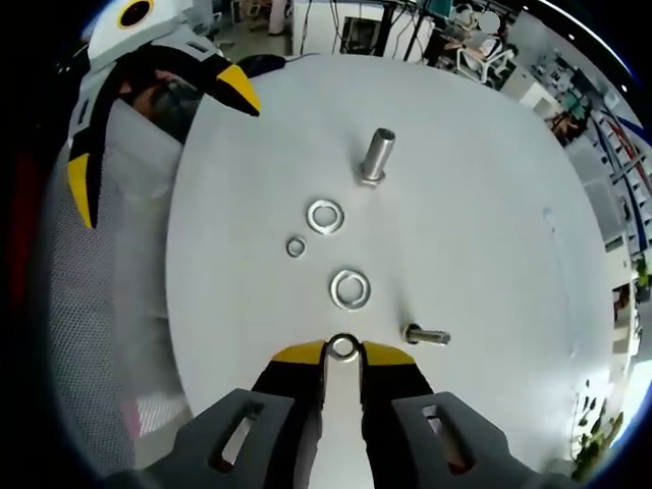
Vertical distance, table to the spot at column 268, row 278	0cm.
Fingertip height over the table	4cm.
